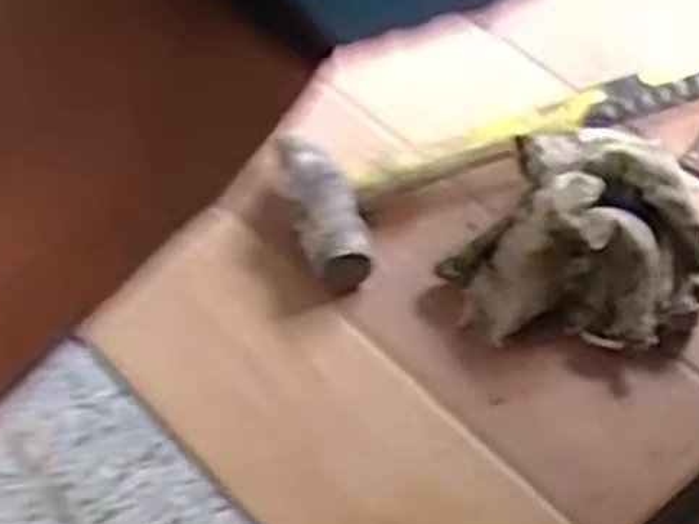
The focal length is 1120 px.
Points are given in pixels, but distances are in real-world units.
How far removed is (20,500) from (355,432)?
5.75 inches

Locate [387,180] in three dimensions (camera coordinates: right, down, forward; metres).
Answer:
(0.021, -0.042, 0.606)

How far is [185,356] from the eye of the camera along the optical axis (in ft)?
1.843

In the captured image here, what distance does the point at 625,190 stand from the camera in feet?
1.803

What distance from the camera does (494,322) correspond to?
54.5 centimetres

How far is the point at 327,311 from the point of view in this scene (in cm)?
57.2

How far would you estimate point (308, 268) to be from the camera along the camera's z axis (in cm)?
58.3

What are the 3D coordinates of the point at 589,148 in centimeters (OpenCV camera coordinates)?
(12.1, -5.8, 56.5)

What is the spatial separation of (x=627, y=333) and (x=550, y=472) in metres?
0.078

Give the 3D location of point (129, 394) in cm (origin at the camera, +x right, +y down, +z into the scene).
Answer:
(-9.9, 6.3, 55.8)

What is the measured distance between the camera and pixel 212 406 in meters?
0.547

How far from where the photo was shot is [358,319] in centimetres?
57.1

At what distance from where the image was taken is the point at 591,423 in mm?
511

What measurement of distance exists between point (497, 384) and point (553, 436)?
0.039m

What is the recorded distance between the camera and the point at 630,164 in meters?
0.540
